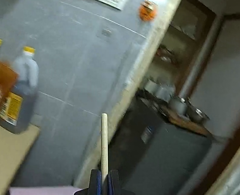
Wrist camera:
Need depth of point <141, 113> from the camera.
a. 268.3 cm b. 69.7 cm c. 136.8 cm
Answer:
c
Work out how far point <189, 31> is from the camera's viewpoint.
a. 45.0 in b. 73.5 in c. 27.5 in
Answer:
b
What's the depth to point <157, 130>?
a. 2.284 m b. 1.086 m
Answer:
b
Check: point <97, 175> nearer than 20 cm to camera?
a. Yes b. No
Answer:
a
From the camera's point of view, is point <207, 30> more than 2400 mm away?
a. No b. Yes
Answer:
a
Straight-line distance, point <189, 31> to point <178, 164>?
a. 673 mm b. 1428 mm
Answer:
b
